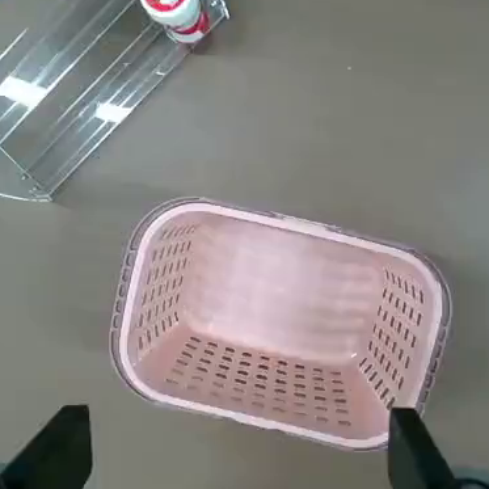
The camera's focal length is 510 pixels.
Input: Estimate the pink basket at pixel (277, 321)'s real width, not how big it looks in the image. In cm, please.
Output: Roughly 19.8 centimetres.
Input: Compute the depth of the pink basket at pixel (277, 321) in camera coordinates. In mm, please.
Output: Roughly 637 millimetres.
